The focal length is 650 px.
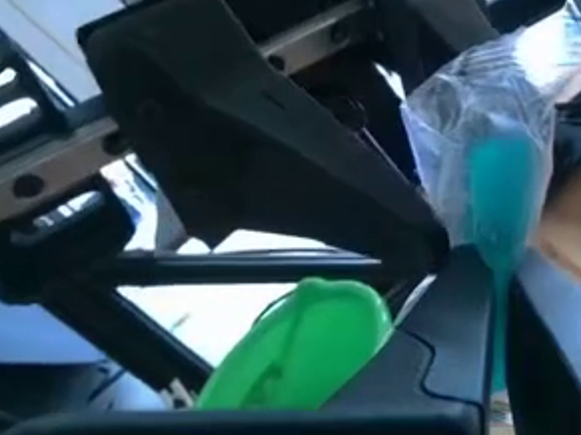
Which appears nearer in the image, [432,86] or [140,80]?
[432,86]

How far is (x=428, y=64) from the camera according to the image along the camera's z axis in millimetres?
140

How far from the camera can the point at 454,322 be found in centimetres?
7.5

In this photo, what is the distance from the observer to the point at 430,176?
0.105 meters

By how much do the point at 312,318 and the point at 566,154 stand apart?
29.1 cm

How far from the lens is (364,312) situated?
44.6 centimetres

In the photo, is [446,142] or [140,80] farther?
[140,80]

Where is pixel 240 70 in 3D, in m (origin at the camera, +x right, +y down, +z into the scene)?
(-0.010, -0.031, 0.140)

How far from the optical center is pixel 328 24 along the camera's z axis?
16.6cm

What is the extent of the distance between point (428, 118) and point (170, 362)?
526mm

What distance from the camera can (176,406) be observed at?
597 mm

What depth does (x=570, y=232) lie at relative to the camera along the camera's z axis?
53.1 cm

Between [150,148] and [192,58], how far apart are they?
0.92 inches

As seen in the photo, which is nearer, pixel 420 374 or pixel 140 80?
pixel 420 374

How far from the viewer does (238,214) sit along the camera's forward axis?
162 mm

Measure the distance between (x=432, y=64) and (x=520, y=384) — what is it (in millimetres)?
78

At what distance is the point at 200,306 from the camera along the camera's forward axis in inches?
23.70

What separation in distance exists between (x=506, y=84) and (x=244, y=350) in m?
0.439

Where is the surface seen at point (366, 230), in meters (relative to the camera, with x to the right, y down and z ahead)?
(0.014, 0.002, 0.122)

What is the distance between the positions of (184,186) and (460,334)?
0.098 m

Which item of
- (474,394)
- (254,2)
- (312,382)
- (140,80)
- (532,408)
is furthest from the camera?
(312,382)

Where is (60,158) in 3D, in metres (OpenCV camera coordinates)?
(-0.050, -0.014, 0.161)

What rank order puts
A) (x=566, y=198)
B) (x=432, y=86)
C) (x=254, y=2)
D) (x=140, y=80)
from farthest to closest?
(x=566, y=198), (x=254, y=2), (x=140, y=80), (x=432, y=86)
